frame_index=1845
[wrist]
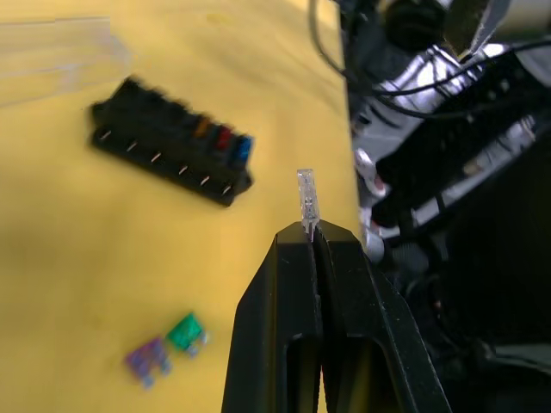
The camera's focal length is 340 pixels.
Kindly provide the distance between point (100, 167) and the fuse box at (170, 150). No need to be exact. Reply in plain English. Around 4 cm, point to point.
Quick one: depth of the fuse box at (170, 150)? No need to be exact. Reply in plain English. It's 20 cm away.
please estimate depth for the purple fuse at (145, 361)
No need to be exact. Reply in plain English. The camera is 15 cm from the purple fuse at (145, 361).
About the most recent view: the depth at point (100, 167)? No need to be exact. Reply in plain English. I'd estimate 19 cm.
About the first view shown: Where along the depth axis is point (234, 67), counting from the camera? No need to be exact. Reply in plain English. 32 cm.
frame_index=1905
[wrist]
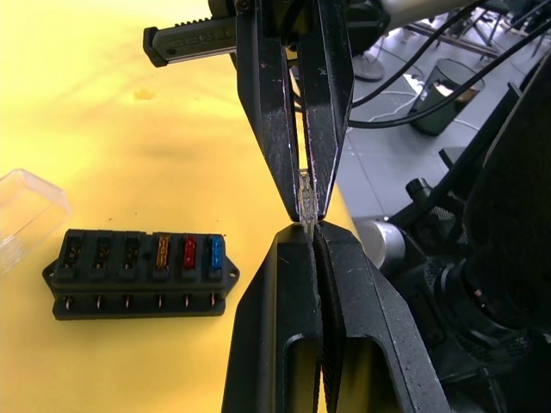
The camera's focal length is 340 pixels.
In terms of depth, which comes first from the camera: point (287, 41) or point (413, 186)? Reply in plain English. Point (287, 41) is closer to the camera.
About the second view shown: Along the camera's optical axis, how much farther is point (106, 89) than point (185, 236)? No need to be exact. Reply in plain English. About 10 cm.
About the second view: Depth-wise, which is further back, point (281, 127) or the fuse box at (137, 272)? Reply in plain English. The fuse box at (137, 272), I'd say.
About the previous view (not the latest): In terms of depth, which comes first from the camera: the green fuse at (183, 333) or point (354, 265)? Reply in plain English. It's point (354, 265).
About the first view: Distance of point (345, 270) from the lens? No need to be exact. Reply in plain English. It's about 7 cm away.
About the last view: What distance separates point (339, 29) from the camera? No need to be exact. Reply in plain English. The depth is 10 cm.
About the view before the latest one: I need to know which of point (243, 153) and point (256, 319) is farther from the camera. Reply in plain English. Point (243, 153), by depth.
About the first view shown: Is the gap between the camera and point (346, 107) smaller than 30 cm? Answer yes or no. No.
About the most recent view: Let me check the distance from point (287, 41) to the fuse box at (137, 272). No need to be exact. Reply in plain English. It's about 13 cm.
